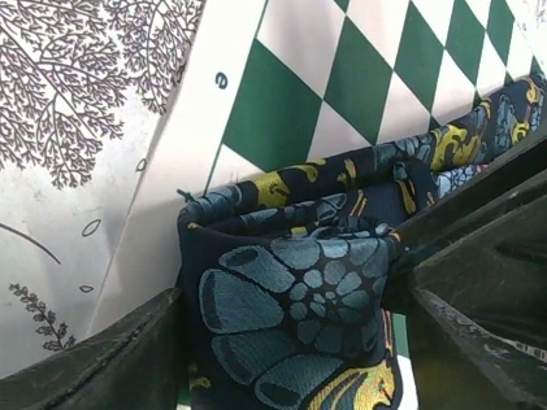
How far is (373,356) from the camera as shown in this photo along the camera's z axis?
0.134 meters

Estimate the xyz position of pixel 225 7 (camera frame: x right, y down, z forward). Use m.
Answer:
(-0.014, -0.058, 0.169)

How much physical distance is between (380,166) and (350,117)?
0.074ft

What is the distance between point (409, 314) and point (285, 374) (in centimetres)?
3.9

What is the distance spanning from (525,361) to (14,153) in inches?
4.36

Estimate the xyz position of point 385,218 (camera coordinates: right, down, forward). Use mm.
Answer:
(42, 5, 207)

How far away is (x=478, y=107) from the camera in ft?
0.907

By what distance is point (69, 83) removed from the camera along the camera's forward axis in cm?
13.4

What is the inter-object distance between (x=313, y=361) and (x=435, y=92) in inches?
7.03

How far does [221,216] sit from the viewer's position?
0.161 meters

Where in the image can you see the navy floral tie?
[295,330]

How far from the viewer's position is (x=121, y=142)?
14.3 cm

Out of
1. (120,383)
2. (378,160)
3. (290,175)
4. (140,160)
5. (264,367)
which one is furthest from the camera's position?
(378,160)

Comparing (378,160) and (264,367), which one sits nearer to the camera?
(264,367)

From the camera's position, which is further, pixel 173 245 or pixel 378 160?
pixel 378 160

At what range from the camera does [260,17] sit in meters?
0.179

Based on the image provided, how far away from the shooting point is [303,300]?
0.123 m

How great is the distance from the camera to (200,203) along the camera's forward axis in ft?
0.517
